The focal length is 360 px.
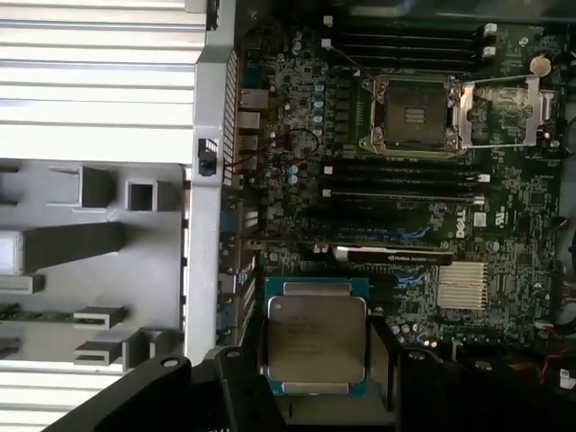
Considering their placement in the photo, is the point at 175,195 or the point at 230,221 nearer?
the point at 230,221

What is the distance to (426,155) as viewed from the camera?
335 millimetres

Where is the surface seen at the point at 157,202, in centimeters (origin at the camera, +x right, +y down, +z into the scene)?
(-12.0, -1.7, 32.3)

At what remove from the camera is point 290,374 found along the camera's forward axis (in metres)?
0.156

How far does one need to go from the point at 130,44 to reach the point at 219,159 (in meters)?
0.256

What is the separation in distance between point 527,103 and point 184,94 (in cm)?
31.9

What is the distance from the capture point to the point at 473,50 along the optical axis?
329 mm

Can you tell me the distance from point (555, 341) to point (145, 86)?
0.476m

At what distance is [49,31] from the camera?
1.183 ft

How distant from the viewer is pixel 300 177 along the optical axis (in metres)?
0.338

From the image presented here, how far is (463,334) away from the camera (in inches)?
13.42

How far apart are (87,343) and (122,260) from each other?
0.090 m

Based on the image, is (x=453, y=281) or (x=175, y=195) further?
(x=175, y=195)

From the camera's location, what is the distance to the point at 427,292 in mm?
341

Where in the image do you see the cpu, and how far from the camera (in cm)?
(317, 336), 15.6 cm

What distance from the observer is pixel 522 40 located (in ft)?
1.089

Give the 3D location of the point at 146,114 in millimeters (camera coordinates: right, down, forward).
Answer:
(-145, -108, 361)

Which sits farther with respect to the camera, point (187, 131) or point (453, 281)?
point (187, 131)
